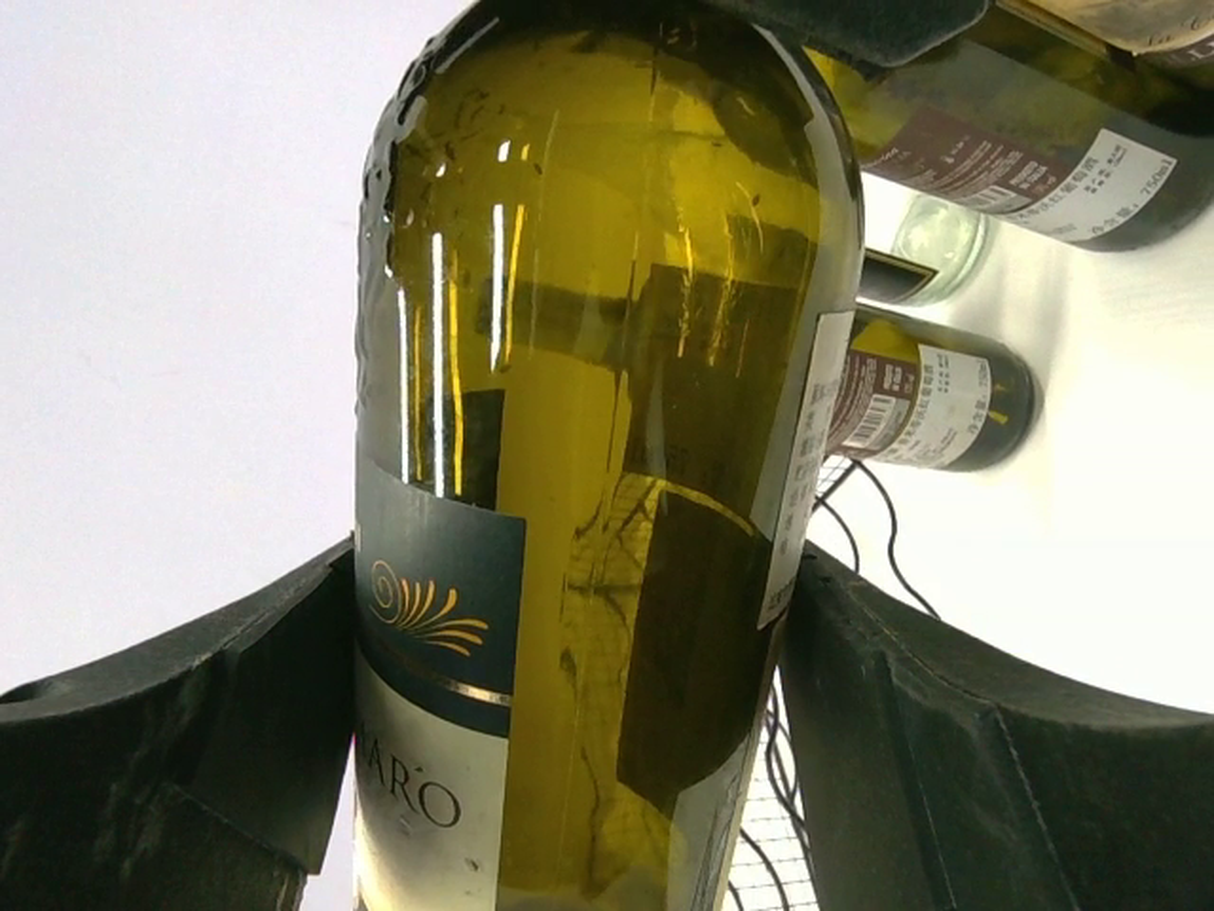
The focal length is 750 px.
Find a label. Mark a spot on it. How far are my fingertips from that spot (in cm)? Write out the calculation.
Where the fingertips would meet: pixel (579, 558), depth ≈ 14.9 cm
Label: pixel (831, 333), depth ≈ 10.0 cm
Forward = object depth - fingertip depth = 10.0 - 14.9 = -4.9 cm
Right of the fingertips ≈ 3.6 cm
Down from the fingertips ≈ -3.6 cm
Distance = √(forward² + right² + down²) = √((-4.9)² + 3.6² + (-3.6)²) = 7.1 cm
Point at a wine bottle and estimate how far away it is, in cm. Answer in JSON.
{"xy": [1013, 124], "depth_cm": 26.4}
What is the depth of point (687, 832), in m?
0.112
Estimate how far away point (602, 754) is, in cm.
10.2
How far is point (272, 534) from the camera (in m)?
0.622
